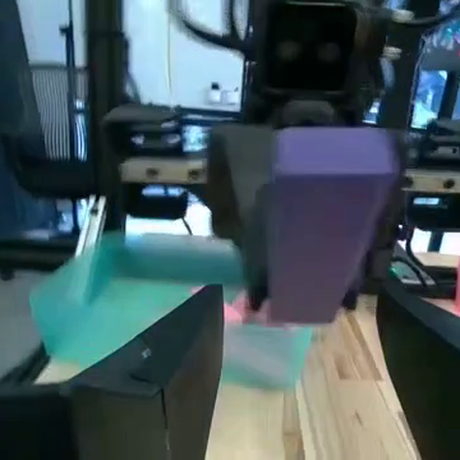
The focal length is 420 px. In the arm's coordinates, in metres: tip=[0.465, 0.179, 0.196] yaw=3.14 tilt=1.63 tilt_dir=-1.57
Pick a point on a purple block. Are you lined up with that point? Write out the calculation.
Purple block: pixel (335, 170)
Spot straight below the gripper: (312, 301)
Gap right in the image ≈ -0.001 m
Gap up in the image ≈ -0.016 m, ignoring height (the point only appears above the landing spot because of the viewpoint)
Image right, in the arm's axes = (cos(yaw), sin(yaw)) = (cos(3.14), sin(3.14)) = (-1.000, 0.002)
Image up, in the arm's axes = (-sin(yaw), cos(yaw)) = (-0.002, -1.000)
Move = gap right × image right + gap up × image up = -0.001 × (-1.000, 0.002) + (-0.016) × (-0.002, -1.000) = (0.001, 0.016) m
Goal = tip + move = (0.465, 0.179) + (0.001, 0.016) = (0.466, 0.195) m
Distance to move = √(0.001² + 0.016²) = 0.016 m
Lined up (within 0.02 m)? 0.016 < 0.02, so yes
